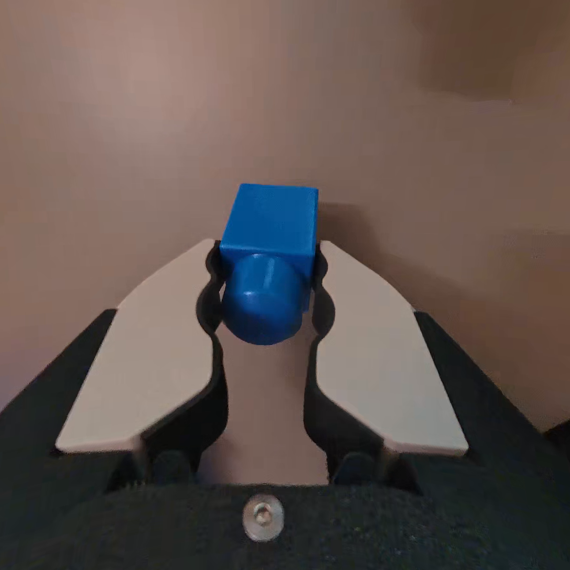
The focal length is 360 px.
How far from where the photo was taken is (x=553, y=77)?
153mm

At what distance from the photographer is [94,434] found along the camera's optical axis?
6.2 centimetres

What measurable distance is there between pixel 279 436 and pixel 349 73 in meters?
0.200

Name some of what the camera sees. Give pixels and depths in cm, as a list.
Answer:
- blue block (270, 222): 12.4 cm
- worktop (166, 31): 15.9 cm

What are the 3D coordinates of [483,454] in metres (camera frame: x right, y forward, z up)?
(0.034, 0.064, -0.029)

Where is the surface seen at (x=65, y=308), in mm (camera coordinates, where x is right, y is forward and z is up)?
(-131, 207, -13)

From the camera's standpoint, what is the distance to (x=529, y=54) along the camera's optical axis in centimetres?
15.1

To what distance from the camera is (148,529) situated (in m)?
0.048

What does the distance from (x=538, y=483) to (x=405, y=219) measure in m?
0.133

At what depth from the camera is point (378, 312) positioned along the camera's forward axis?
94 mm

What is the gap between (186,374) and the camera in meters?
0.074

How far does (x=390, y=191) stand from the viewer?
0.172m

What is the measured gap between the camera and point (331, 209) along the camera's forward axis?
0.581 feet
